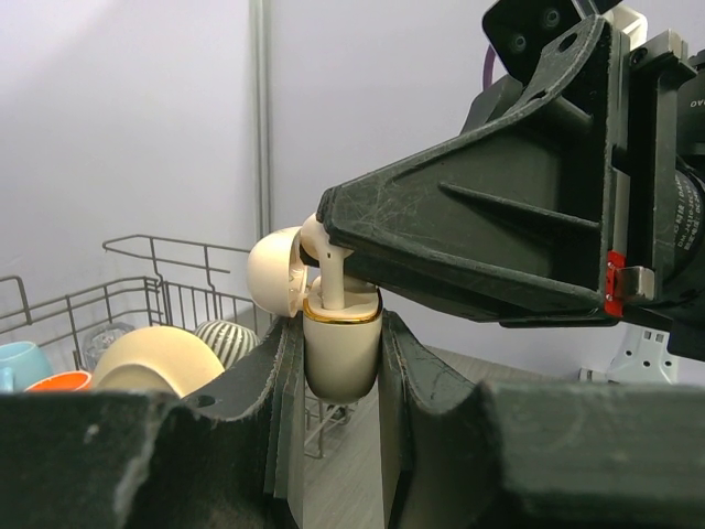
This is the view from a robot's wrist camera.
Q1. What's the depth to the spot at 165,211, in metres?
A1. 0.802 m, roughly.

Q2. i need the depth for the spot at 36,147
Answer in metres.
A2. 0.598 m from the camera.

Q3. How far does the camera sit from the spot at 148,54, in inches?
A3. The depth is 28.4 in.

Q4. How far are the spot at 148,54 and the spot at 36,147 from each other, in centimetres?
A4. It's about 24.7 cm.

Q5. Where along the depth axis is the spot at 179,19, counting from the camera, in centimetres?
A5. Close to 76.2 cm.

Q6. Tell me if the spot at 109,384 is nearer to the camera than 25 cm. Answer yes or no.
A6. no

